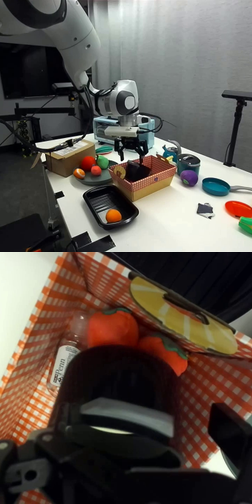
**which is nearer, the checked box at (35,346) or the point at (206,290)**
checked box at (35,346)

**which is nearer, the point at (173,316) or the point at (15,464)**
point at (15,464)

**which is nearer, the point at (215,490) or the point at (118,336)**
point at (215,490)

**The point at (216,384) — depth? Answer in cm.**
23.5

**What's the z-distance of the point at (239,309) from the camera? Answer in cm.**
25.4

